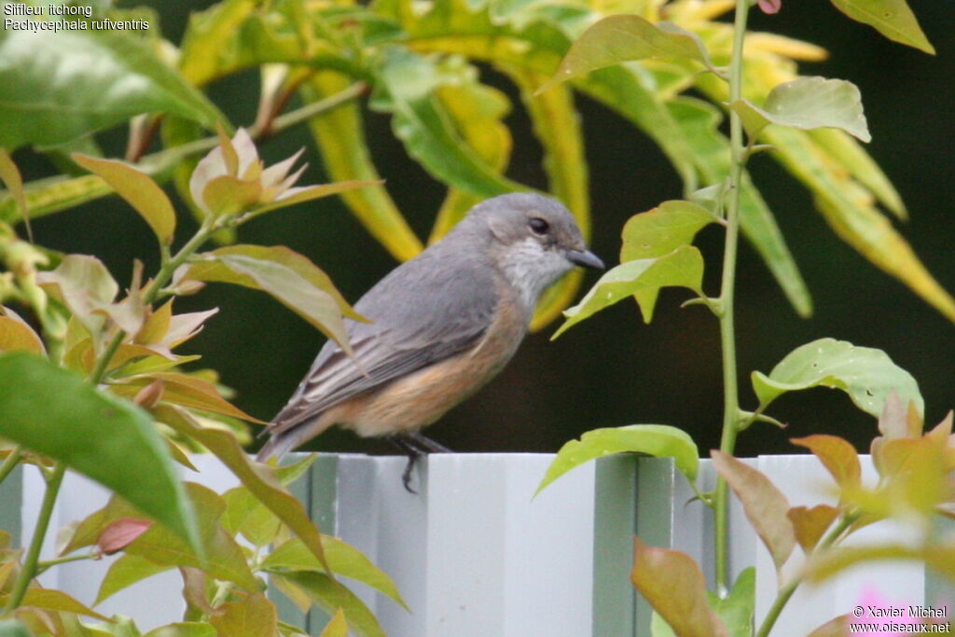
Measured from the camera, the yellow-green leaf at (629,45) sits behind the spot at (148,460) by 138 millimeters.
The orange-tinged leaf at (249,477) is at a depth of 598 millimeters.
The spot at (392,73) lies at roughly 991 millimeters from the camera.
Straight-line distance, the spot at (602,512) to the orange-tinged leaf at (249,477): 199 millimeters.
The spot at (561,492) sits 758 millimeters from the camera.
